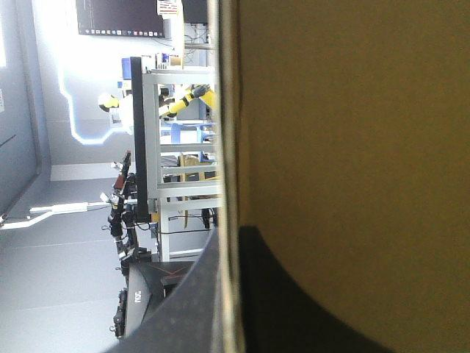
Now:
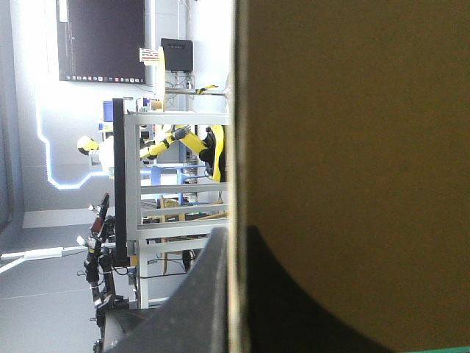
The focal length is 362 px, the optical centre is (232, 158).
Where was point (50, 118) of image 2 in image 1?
[71, 74]
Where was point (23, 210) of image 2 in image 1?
[50, 164]
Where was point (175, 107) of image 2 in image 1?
[194, 63]
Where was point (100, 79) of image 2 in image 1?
[118, 32]
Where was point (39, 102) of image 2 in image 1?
[59, 57]
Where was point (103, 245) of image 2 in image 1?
[125, 201]
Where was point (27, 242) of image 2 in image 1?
[54, 195]
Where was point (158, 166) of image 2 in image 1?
[178, 123]
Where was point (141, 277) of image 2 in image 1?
[162, 233]
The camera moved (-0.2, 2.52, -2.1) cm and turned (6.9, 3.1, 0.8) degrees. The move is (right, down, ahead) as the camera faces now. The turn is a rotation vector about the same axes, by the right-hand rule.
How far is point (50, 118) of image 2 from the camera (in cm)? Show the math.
Match in image 1: (71, 74)
Lens distortion: small
Corrected for the turn = (71, 74) rotated by (-6.9, -3.1, -0.8) degrees = (50, 120)
Parallax in y = 120 − 118 = 2 px, too small to triangulate
Estimated depth ≈ 525.5 cm
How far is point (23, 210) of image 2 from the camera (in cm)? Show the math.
Match in image 1: (50, 164)
Lens distortion: small
Corrected for the turn = (50, 164) rotated by (-6.9, -3.1, -0.8) degrees = (23, 212)
Parallax in y = 212 − 210 = 2 px, too small to triangulate
Estimated depth ≈ 537.0 cm
